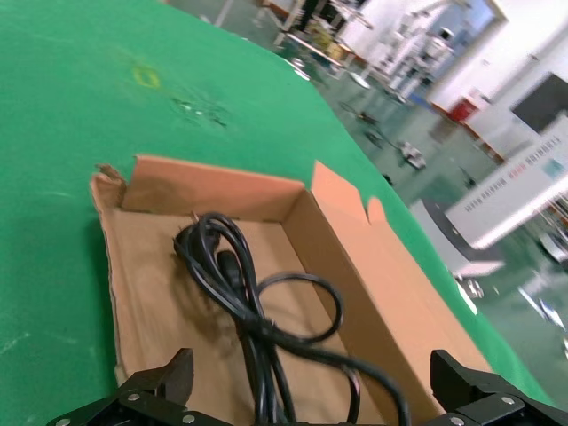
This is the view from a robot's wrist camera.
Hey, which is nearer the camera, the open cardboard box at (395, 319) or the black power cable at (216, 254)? That would be the black power cable.
